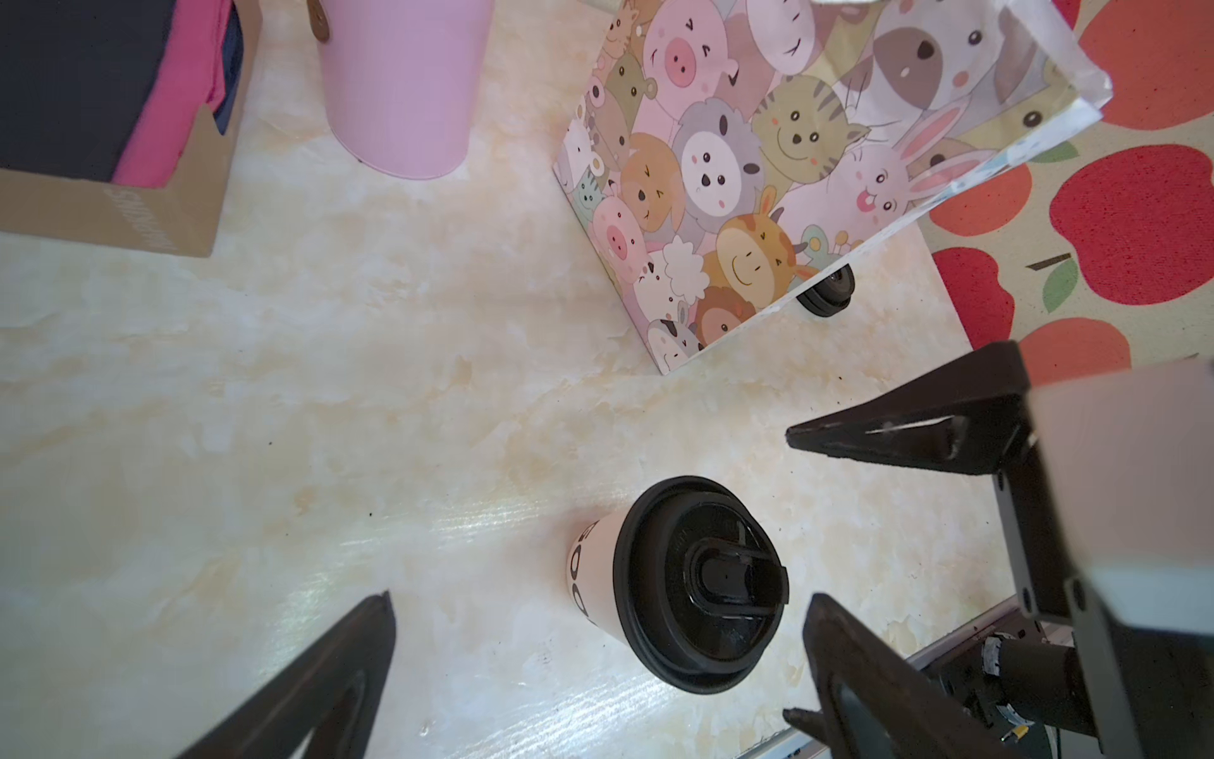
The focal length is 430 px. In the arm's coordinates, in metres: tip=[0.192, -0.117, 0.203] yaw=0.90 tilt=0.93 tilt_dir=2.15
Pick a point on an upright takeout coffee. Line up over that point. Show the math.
Upright takeout coffee: at (696, 586)
Going straight down, the gripper lands at: (467, 582)
Error right in the picture ≈ 0.081 m
Error up in the picture ≈ 0.001 m
Picture right, in the arm's axes = (cos(yaw), sin(yaw)) = (cos(0.90), sin(0.90)) = (0.622, 0.783)
Picture up, in the arm's axes = (-sin(yaw), cos(yaw)) = (-0.783, 0.622)
Move = error right × picture right + error up × picture up = 0.081 × (0.622, 0.783) + 0.001 × (-0.783, 0.622) = (0.050, 0.064) m
Goal = tip + move = (0.192, -0.117) + (0.050, 0.064) = (0.242, -0.053) m
Length of the move = √(0.050² + 0.064²) = 0.081 m
Lined up to begin with (within 0.02 m)? 0.081 ≥ 0.02, so no
